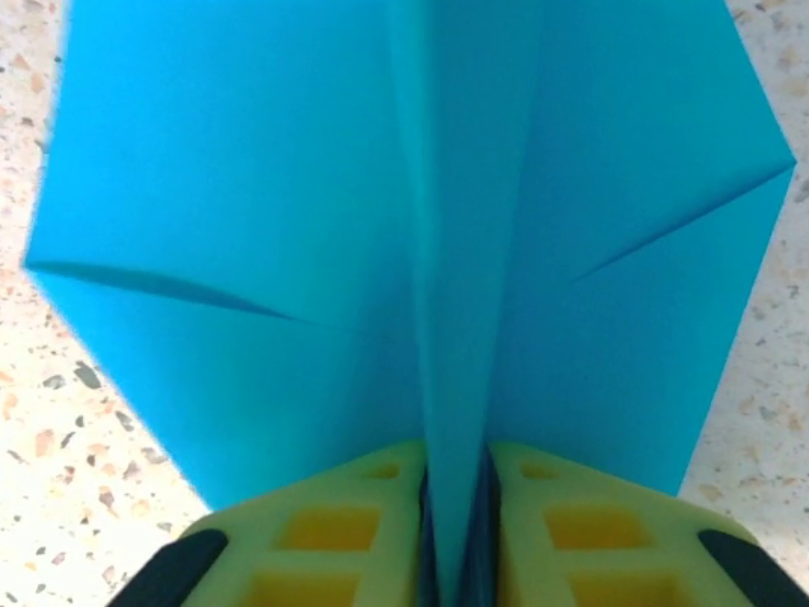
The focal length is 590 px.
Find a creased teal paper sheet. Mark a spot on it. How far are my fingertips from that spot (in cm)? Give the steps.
Where the fingertips would meet: at (459, 470), depth ≈ 9.3 cm
Creased teal paper sheet: at (420, 157), depth ≈ 8.5 cm
Ahead = object depth − fingertip depth = 8.5 − 9.3 = -0.8 cm
Right of the fingertips ≈ -0.6 cm
Down from the fingertips ≈ -4.8 cm
Straight-line distance = √(ahead² + right² + down²) = √((-0.8)² + (-0.6)² + (-4.8)²) = 4.9 cm
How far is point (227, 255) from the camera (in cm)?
8.8
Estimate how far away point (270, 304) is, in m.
0.089
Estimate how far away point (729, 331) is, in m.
0.088
